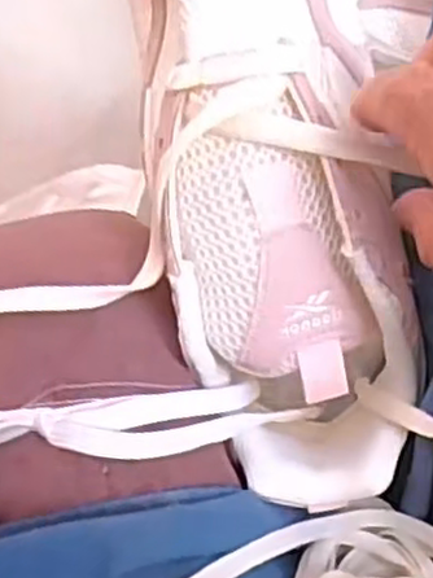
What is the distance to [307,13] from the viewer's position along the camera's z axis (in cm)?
31.7

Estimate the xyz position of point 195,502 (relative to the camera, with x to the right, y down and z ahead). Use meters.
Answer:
(-0.008, 0.073, 0.304)

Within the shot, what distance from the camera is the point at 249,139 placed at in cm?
29.1

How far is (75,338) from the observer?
0.310 metres

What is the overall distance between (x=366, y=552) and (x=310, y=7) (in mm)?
207

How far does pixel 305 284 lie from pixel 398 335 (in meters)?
0.036

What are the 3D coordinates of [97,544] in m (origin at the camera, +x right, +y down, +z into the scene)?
(-0.038, 0.080, 0.279)

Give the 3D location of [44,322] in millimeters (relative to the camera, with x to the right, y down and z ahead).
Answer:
(-58, 12, 313)

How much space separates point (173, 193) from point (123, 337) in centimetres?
5.0

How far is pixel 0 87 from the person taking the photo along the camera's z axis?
26.92 inches

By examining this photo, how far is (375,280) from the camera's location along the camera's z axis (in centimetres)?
28.8

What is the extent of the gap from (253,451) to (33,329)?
0.090m

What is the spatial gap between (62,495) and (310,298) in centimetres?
10.4

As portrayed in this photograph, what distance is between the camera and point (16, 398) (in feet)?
1.032

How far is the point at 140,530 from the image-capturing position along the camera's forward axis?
0.286 m

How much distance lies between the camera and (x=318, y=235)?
0.297 meters

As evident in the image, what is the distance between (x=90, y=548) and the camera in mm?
278

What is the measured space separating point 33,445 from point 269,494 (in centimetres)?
8.7
